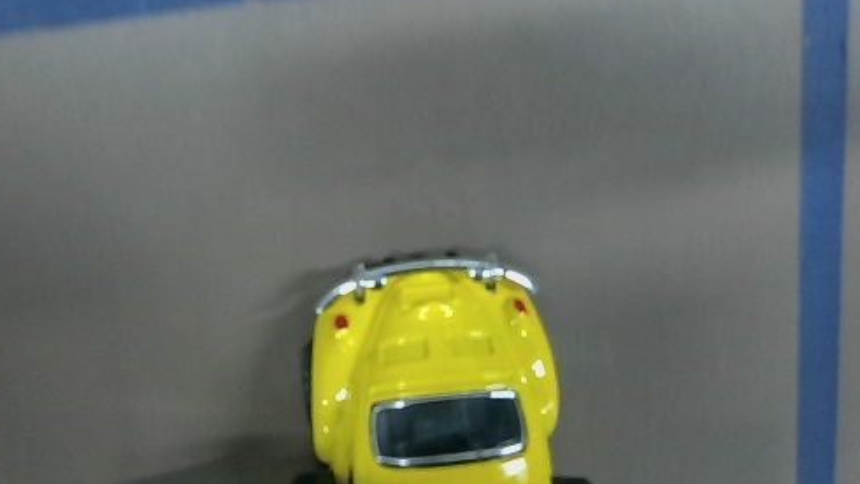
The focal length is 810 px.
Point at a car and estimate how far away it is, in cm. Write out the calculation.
Position in the image: (432, 384)
Opposite edges: (317, 454), (550, 451)
Apparent size = √((550 − 317)² + (454 − 451)²) = 233 px
True size ≈ 4.1 cm
Depth = focal length × true size ÷ apparent size = 810 × 4.1 ÷ 233 = 14.3 cm
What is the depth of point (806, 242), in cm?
17.4
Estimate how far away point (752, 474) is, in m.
0.19
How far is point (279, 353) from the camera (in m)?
0.16
